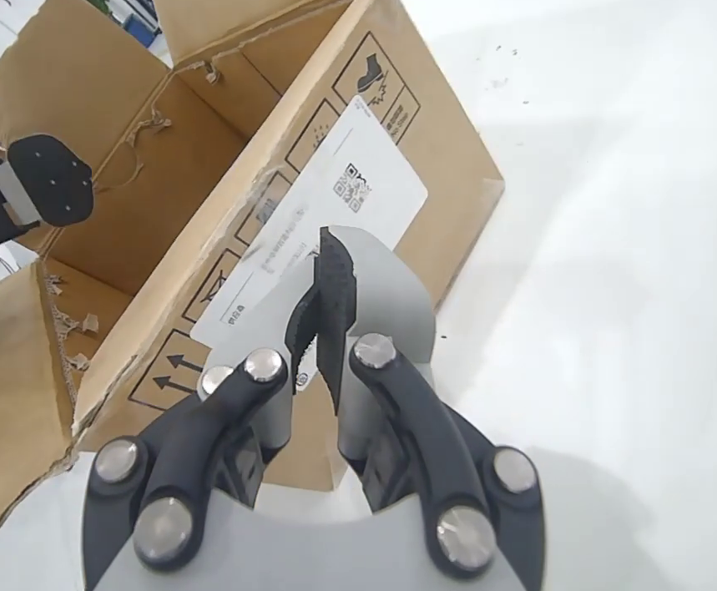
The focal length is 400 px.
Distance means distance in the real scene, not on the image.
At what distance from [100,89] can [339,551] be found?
1.179 feet

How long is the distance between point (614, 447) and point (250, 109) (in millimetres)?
339

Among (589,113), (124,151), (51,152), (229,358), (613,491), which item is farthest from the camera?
(124,151)

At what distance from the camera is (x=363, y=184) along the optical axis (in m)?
0.187

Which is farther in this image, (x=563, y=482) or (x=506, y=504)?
(x=563, y=482)

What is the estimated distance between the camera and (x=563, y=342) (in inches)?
8.61

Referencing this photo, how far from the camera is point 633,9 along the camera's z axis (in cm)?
26.6

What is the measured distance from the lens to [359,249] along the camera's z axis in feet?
0.350

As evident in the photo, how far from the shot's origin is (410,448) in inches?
2.88

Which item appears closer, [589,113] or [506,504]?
[506,504]

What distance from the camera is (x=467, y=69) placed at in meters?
0.345

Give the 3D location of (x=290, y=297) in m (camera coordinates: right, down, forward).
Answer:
(-0.019, 0.000, 0.107)

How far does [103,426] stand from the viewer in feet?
0.471

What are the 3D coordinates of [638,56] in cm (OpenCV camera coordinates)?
(18.5, -15.7, 25.2)

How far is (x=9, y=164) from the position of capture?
0.208 meters

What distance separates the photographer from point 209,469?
0.068 m

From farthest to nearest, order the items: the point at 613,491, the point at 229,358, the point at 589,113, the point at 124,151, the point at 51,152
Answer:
the point at 124,151, the point at 589,113, the point at 51,152, the point at 613,491, the point at 229,358

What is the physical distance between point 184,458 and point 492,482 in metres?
0.052

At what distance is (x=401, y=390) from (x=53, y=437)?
0.472ft

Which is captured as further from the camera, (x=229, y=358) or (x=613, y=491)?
(x=613, y=491)

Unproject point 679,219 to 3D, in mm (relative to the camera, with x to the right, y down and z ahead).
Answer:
(165, -38, 207)

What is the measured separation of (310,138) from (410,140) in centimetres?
6.2

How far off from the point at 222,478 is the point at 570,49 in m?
0.356
